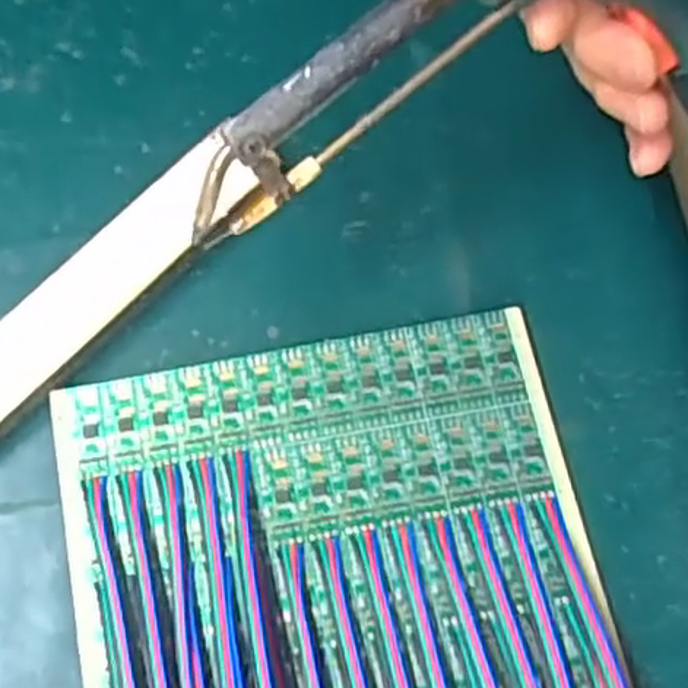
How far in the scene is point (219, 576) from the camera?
29.2 centimetres

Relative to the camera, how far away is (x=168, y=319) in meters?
0.32

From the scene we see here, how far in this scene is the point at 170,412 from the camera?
302mm

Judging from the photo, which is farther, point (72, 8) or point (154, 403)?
point (72, 8)

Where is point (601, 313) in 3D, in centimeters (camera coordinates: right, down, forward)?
(9.1, -1.2, 33.5)

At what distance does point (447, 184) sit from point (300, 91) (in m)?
0.11

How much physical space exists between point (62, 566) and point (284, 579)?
7.4 cm

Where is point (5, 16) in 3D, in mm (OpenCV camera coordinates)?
(-139, -135, 346)

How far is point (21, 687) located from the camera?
282 millimetres

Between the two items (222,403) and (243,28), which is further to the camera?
(243,28)

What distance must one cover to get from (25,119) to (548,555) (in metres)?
0.25

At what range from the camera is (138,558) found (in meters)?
0.29

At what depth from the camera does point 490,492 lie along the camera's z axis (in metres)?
0.31

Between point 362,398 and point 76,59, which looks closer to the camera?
point 362,398

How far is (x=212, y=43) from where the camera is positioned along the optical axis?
352 millimetres

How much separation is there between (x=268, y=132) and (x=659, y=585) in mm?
194

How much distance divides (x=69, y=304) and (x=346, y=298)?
10.1 cm

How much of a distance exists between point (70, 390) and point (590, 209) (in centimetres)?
19.9

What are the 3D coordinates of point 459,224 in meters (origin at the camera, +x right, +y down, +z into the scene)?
(0.042, -0.045, 0.341)

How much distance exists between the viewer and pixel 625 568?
311 mm

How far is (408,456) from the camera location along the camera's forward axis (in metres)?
0.31
